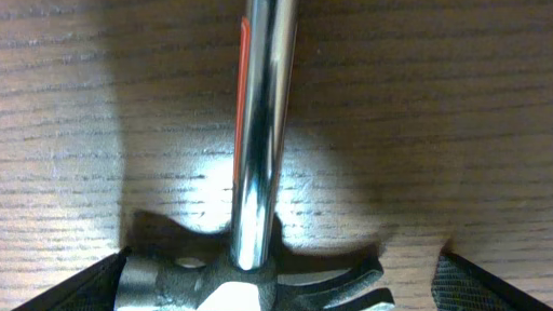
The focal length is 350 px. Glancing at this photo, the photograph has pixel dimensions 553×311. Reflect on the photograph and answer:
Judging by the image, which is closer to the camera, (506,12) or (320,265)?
(506,12)

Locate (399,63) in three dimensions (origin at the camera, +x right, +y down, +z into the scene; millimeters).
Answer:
(25, -19, 71)

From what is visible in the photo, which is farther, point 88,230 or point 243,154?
point 88,230

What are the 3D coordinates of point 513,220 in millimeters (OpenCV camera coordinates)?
(60, 17, 87)

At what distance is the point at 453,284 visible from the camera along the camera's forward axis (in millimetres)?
85

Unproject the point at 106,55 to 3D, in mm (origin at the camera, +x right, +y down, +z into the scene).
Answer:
(-36, -21, 74)

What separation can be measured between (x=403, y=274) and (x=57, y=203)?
9.5 centimetres

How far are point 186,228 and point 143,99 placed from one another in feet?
0.117

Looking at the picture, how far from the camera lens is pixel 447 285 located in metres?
0.088

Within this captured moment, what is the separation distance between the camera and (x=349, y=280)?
0.094 meters

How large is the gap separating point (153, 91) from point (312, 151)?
0.124ft

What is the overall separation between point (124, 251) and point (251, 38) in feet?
0.216

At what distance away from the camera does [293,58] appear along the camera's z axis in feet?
0.229

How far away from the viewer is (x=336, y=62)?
2.83 inches

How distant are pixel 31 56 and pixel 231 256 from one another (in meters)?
0.063

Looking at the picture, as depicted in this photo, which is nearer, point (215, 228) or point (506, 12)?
point (506, 12)

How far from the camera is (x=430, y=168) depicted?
82 millimetres

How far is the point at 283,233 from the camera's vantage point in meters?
0.093

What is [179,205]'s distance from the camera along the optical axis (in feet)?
0.296

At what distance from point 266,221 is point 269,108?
2.8 cm

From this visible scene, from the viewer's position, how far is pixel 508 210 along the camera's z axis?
8.6 cm
